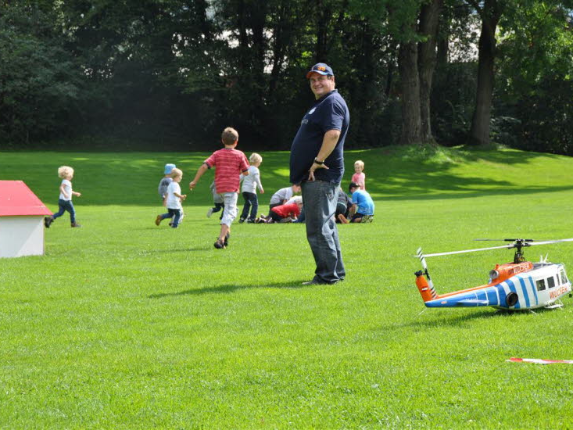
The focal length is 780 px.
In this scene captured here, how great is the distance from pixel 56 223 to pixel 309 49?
40439 mm

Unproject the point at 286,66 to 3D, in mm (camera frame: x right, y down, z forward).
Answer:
(2, -10942, 57384)

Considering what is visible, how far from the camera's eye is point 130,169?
34.8 metres

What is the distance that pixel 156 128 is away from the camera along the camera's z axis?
186 ft

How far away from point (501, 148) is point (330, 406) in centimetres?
4528

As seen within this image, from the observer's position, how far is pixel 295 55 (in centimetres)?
5712

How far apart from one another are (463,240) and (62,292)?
22.6 ft

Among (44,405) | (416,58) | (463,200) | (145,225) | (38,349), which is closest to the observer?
(44,405)

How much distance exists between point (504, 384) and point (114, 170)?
101ft

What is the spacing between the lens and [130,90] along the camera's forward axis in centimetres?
5502

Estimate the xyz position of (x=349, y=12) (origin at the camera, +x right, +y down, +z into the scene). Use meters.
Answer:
(3.52, -11.22, 43.29)

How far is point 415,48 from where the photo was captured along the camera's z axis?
40.7 m

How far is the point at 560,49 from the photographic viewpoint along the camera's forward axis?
3969cm

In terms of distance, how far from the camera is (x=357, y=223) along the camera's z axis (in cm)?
1824

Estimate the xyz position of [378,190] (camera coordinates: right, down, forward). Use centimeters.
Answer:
(416, -111, 3515)

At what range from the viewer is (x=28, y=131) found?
52256 millimetres

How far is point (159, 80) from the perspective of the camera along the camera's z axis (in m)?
53.6

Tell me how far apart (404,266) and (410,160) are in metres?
31.5

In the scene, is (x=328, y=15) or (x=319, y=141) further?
(x=328, y=15)

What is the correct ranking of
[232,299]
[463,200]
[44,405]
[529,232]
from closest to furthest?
[44,405] < [232,299] < [529,232] < [463,200]

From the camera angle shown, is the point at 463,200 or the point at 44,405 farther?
the point at 463,200

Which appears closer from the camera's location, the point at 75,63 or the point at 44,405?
the point at 44,405

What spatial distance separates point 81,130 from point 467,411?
53.5 m
